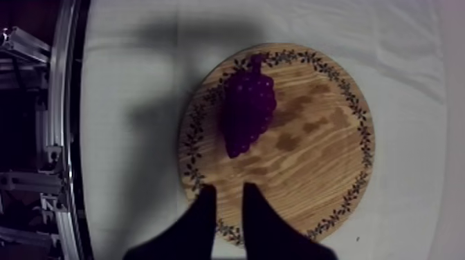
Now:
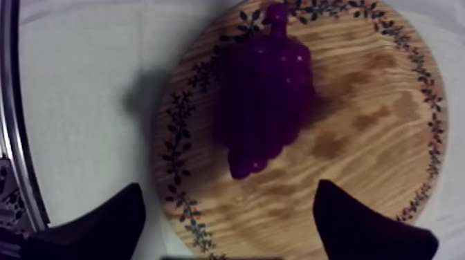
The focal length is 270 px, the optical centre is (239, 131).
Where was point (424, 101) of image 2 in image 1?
[352, 113]
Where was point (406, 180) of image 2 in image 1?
[346, 169]
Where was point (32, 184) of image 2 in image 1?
[77, 167]
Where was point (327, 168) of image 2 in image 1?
[287, 157]
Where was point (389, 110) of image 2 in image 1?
[327, 119]
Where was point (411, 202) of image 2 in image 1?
[353, 185]
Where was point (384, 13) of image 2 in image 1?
[320, 59]
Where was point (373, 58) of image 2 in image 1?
[314, 87]
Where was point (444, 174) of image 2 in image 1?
[376, 166]
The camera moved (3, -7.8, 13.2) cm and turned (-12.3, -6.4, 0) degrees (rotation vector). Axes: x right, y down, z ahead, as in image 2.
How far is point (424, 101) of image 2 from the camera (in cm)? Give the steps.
Same point in image 1: (352, 113)
Lens distortion: too large to triangulate
Estimated depth ≈ 22.6 cm
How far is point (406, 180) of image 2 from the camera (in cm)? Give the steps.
Same point in image 1: (346, 169)
Lens distortion: too large to triangulate
Estimated depth ≈ 24.9 cm
